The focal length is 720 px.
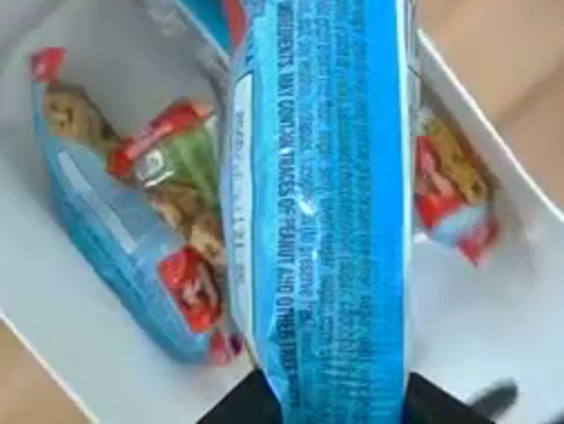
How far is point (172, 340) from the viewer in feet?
0.81

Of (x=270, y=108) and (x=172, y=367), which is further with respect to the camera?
(x=172, y=367)

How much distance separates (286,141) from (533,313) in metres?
0.17

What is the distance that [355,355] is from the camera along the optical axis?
94 mm

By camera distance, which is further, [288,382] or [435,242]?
[435,242]

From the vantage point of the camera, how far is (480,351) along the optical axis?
0.824 ft

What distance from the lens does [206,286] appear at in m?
0.24

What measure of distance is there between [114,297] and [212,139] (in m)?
0.06

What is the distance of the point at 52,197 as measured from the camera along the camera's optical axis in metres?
0.24

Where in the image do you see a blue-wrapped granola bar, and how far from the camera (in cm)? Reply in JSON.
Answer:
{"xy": [315, 159], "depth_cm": 9.7}

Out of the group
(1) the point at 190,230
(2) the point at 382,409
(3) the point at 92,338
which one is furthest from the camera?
(1) the point at 190,230

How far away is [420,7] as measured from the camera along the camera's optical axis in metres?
0.25

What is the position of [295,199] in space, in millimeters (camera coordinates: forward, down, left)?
(97, -1, -2)

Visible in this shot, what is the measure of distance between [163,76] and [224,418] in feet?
0.56

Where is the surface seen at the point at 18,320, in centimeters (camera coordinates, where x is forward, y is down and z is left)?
(19.4, 3.0, 7.2)

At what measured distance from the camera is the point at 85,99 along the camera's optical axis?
24.0 cm

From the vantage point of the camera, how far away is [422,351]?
0.822ft

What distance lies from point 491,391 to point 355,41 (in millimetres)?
187
